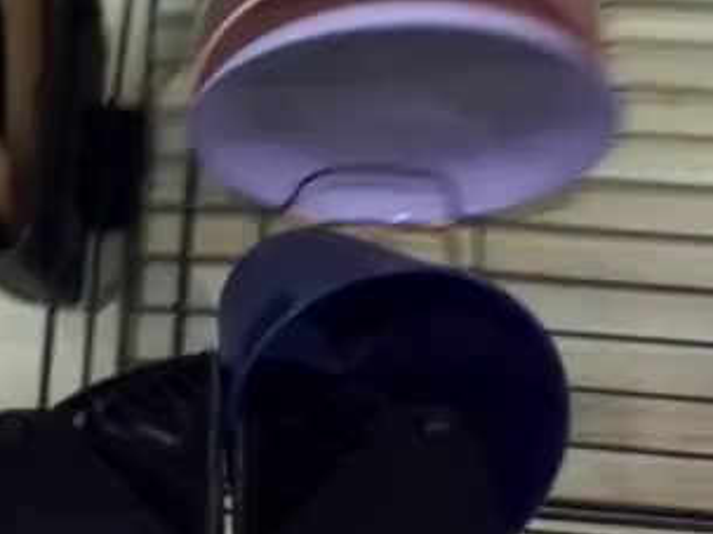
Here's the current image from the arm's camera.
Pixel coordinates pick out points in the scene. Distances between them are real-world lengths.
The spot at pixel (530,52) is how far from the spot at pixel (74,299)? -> 0.23 m
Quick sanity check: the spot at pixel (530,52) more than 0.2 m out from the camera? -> yep
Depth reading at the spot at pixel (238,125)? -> 0.39 m
